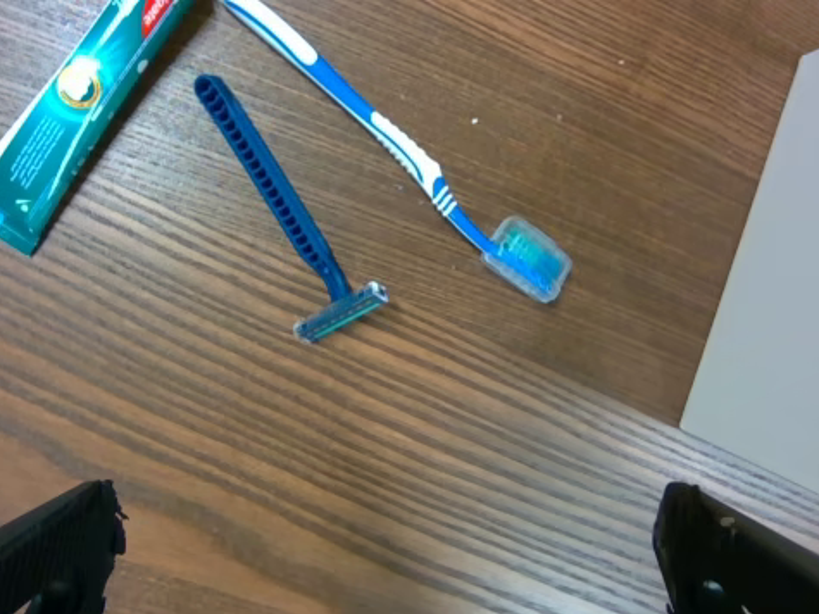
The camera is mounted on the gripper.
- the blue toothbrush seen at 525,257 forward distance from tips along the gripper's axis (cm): 15.4
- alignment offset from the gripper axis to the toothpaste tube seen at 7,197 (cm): left: 14.8, up: 1.8
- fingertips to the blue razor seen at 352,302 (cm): 13.7
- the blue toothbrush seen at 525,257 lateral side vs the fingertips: right
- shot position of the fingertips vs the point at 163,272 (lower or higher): lower
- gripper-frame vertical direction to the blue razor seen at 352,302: down
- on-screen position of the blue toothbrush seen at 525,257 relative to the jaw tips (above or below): above
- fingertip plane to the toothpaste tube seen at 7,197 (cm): 14.1
